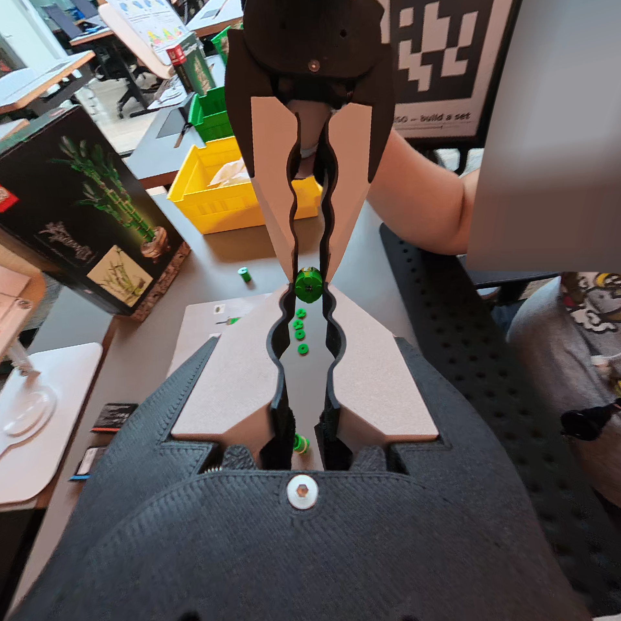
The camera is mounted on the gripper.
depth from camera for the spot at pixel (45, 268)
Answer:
The camera is 36.0 cm from the spot at pixel (45, 268).
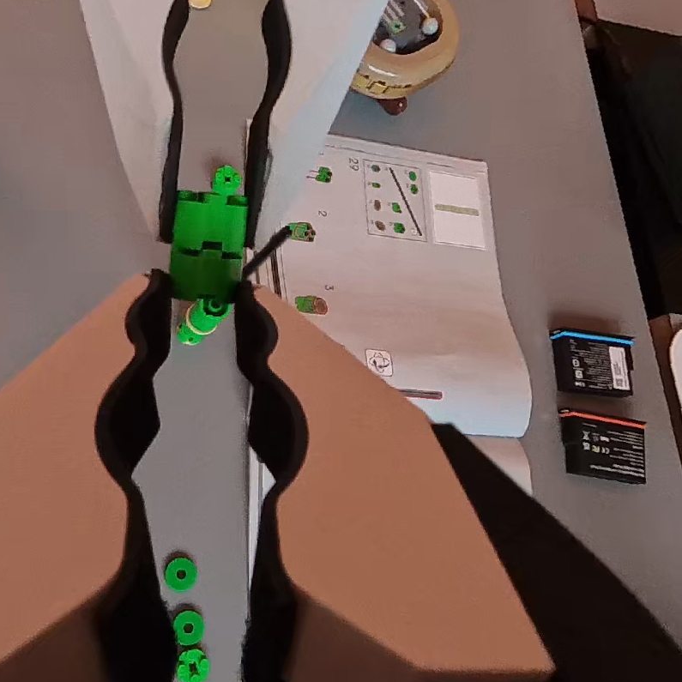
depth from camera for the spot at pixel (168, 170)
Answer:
The camera is 13.7 cm from the spot at pixel (168, 170).
